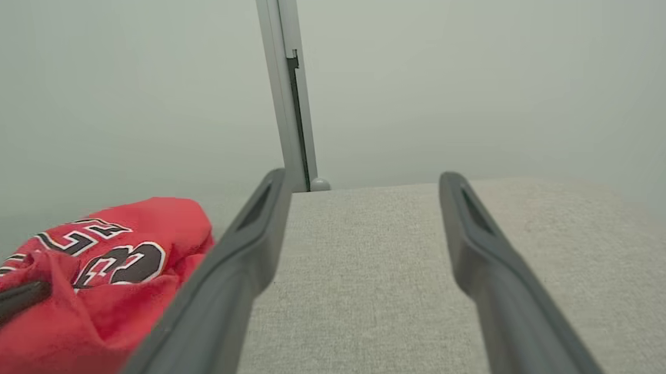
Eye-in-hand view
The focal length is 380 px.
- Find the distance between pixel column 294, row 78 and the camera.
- 699mm.
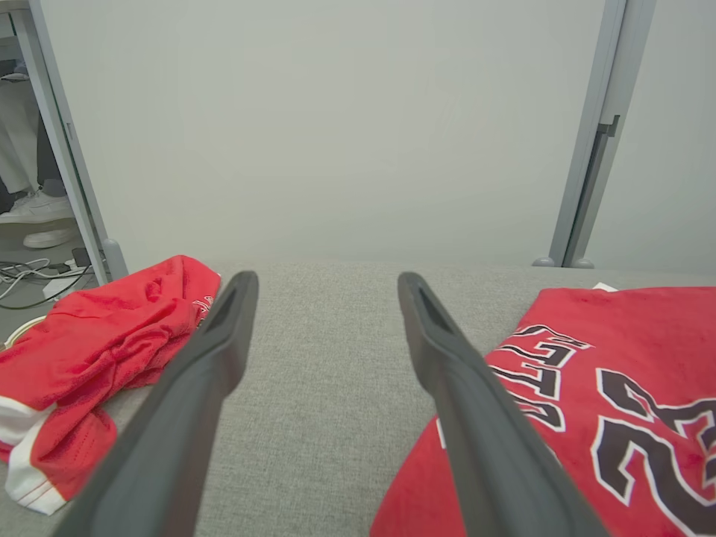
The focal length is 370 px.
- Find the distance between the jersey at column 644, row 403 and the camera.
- 205mm.
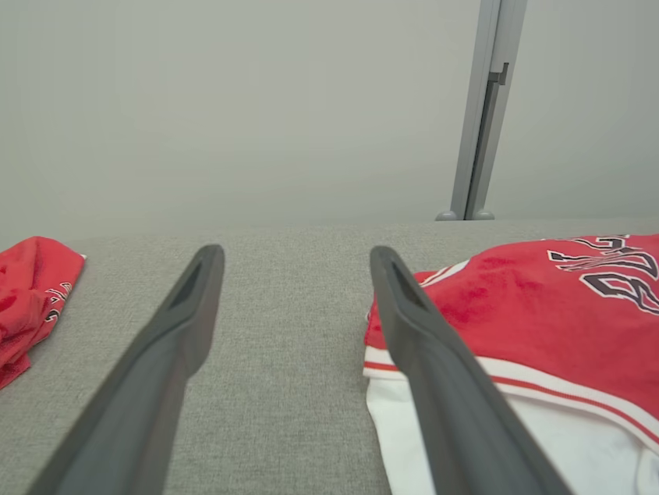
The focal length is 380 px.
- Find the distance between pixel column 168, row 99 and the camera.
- 625mm.
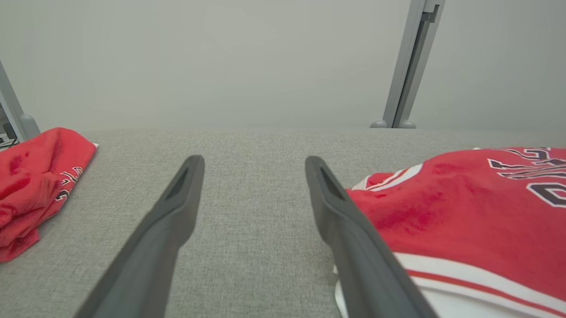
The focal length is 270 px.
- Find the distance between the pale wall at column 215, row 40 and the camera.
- 567mm.
